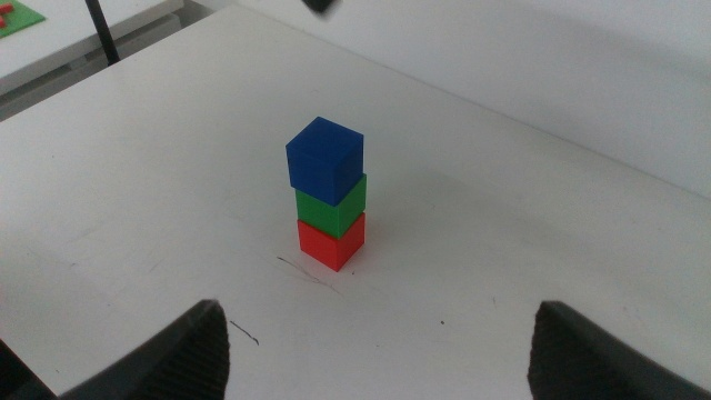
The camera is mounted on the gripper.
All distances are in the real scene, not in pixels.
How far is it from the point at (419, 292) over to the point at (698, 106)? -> 37.3 centimetres
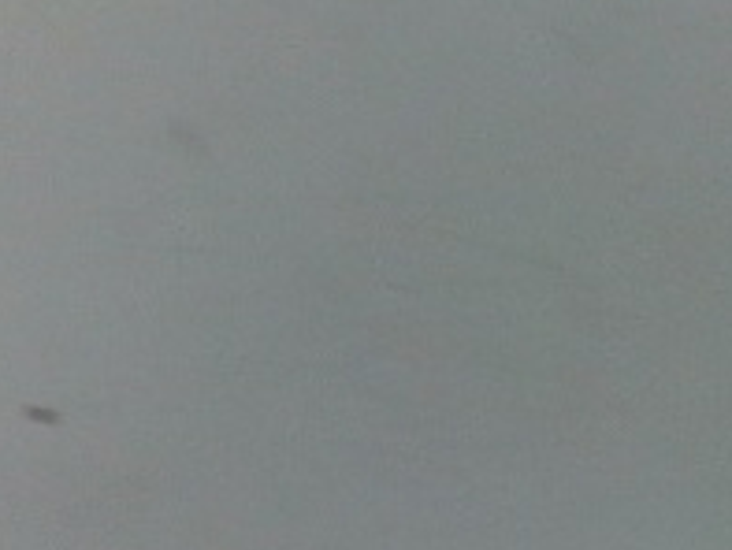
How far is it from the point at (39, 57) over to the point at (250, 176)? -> 4.9 centimetres
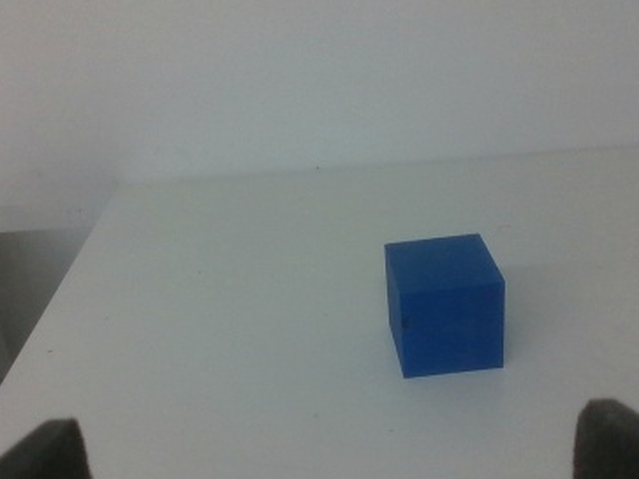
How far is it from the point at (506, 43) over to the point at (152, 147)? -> 28.7 centimetres
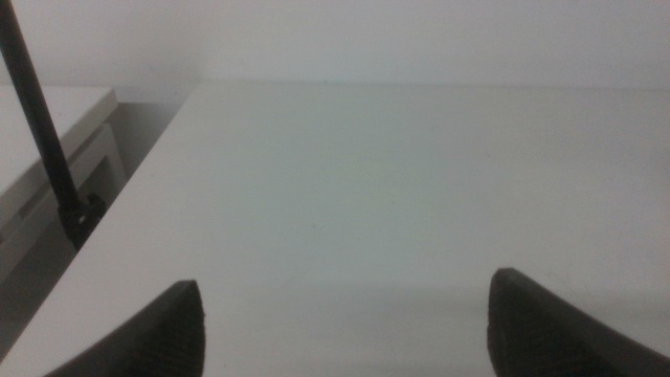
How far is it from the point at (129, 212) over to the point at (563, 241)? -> 35.0 centimetres
